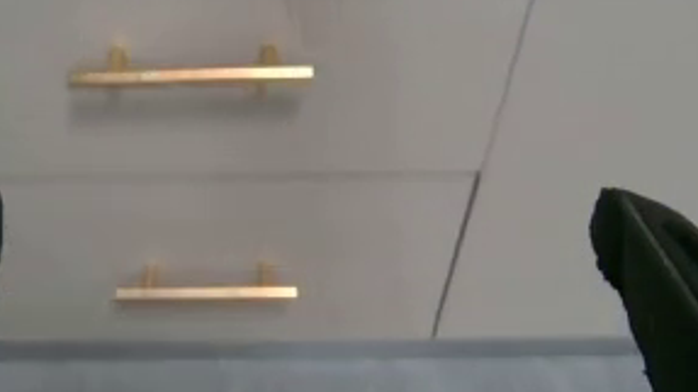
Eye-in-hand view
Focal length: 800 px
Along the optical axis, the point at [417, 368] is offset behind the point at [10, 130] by 299 mm.
